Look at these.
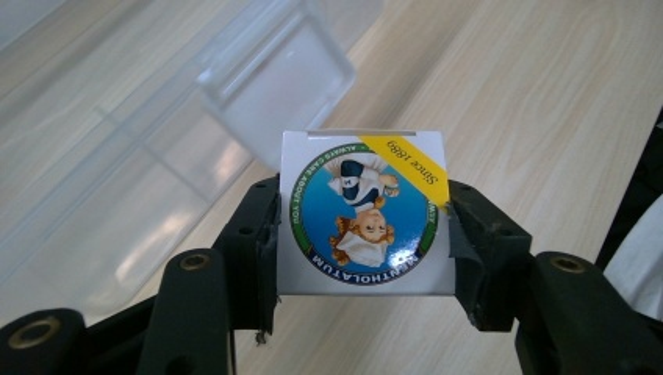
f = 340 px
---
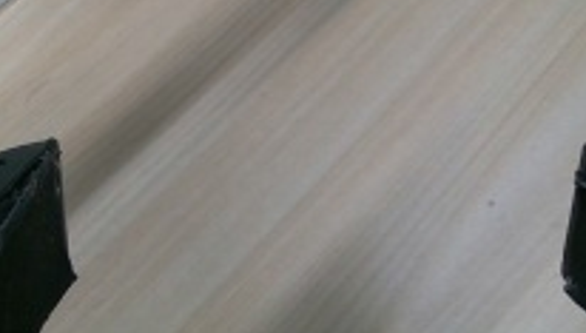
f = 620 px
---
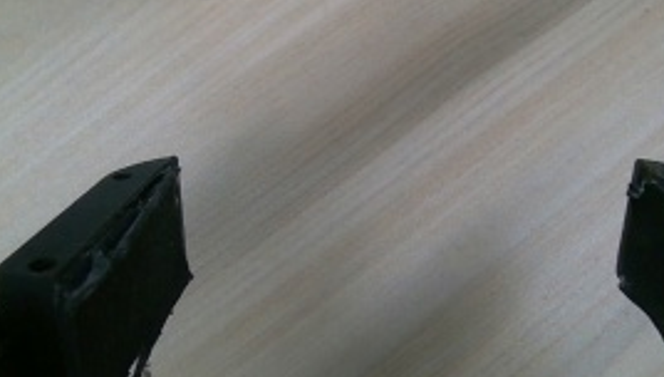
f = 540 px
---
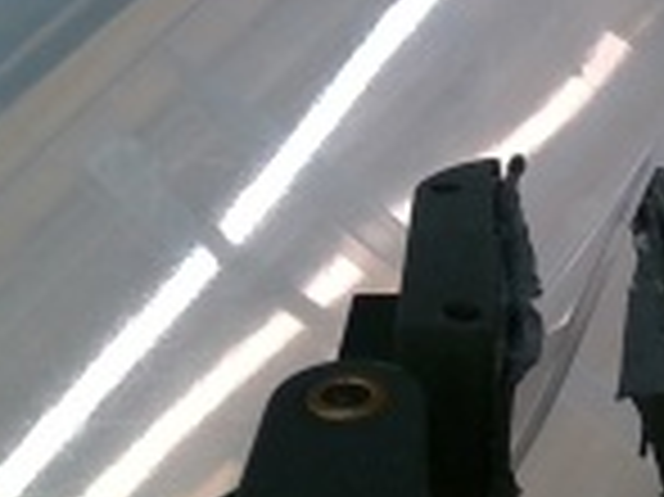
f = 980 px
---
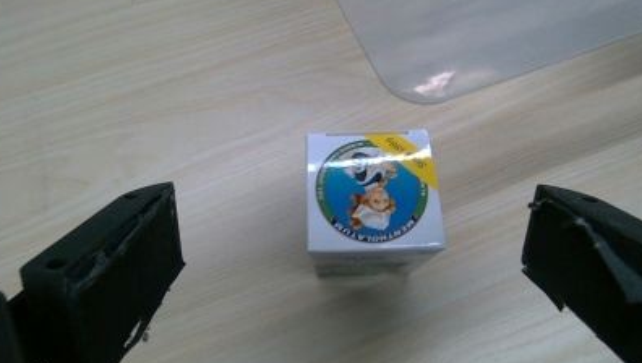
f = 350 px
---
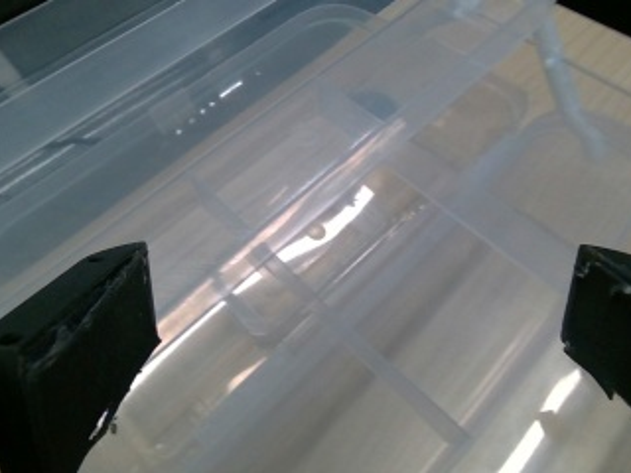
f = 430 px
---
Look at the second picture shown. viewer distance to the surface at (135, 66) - 0.17 meters.
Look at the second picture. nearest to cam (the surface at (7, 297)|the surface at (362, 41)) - The surface at (7, 297).
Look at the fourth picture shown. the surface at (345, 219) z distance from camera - 0.32 meters.
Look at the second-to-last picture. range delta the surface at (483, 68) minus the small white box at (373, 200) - 0.10 meters.
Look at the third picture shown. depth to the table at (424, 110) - 0.14 meters.
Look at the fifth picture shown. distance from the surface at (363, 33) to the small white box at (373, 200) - 0.15 meters.
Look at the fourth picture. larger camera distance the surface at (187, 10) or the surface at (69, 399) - The surface at (187, 10).
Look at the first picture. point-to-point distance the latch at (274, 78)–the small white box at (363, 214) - 0.10 meters.
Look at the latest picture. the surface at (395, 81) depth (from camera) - 0.40 meters.
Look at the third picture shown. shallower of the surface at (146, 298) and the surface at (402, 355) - The surface at (146, 298).
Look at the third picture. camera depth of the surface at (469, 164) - 0.14 meters.
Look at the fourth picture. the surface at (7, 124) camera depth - 0.37 meters.
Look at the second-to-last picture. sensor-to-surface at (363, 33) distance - 0.23 meters.
